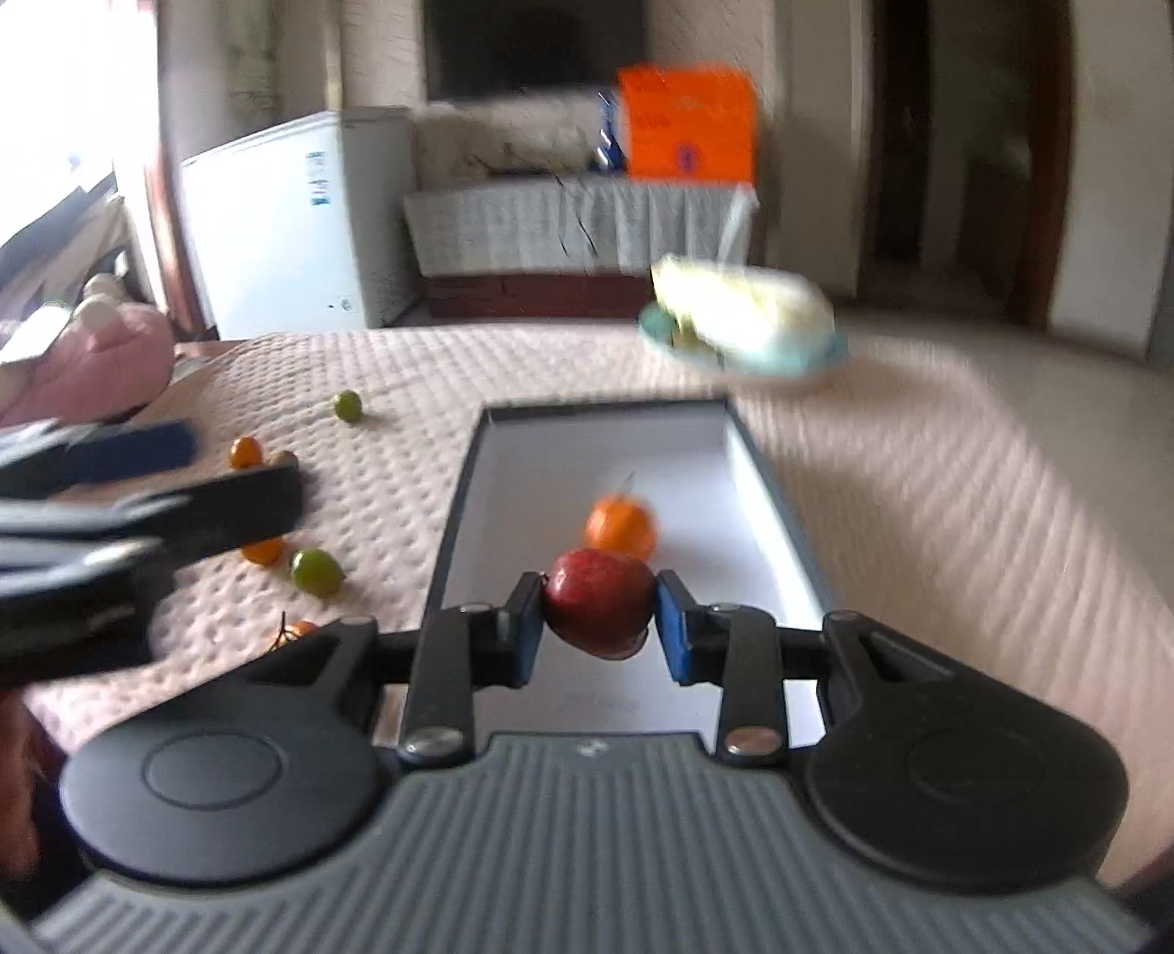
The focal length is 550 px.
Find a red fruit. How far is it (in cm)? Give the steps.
Location: (596, 597)
Edge pixels: (545, 586), (651, 617)
Apparent size = √((651 - 545)² + (617 - 586)²) = 110 px
Real size ≈ 2.7 cm
Depth = focal length · real size / apparent size = 550 · 2.7 / 110 = 13.5 cm
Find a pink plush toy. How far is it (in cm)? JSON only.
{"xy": [132, 352], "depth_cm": 43.5}
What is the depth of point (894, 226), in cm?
275.1
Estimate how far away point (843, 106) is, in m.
1.599
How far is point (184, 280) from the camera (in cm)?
181.5
